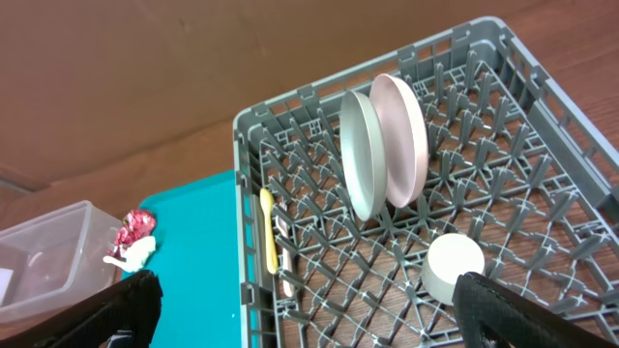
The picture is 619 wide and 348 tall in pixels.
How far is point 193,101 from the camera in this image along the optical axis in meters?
0.713

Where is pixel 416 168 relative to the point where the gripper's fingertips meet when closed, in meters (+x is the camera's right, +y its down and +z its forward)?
(0.125, -0.039, 0.262)

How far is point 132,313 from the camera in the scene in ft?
0.265

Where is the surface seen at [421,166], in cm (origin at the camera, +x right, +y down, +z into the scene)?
(13.1, -0.6, 35.8)

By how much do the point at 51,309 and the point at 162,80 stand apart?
531mm

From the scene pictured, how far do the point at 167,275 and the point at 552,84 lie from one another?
700 mm

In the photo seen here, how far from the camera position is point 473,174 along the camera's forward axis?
478 millimetres

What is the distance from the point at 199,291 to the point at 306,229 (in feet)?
0.758

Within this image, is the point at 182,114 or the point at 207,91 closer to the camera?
the point at 207,91

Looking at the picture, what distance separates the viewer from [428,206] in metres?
0.473

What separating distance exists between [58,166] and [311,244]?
776 millimetres

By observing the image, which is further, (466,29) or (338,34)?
(338,34)

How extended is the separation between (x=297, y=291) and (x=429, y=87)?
0.436 m

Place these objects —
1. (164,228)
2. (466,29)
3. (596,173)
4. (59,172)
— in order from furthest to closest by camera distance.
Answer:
(59,172) → (164,228) → (466,29) → (596,173)

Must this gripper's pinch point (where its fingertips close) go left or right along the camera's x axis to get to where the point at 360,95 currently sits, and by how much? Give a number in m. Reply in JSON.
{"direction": "right", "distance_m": 0.067}

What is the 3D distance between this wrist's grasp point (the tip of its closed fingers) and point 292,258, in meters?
0.429

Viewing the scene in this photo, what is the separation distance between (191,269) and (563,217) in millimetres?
597

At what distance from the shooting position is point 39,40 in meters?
0.554

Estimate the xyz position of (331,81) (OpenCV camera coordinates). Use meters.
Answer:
(0.044, -0.164, 0.568)

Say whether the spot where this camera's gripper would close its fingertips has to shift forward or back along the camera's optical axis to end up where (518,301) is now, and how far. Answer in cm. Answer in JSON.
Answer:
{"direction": "back", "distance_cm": 2.4}

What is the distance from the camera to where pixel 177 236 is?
64.0 cm

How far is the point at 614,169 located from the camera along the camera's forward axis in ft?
1.149

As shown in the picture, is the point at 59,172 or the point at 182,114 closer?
the point at 182,114

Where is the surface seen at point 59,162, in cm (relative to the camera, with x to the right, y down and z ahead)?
(-67.0, -2.6, 84.1)

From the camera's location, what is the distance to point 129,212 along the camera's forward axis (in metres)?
0.731

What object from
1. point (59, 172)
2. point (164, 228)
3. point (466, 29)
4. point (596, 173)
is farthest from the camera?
point (59, 172)

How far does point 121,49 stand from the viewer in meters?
0.585
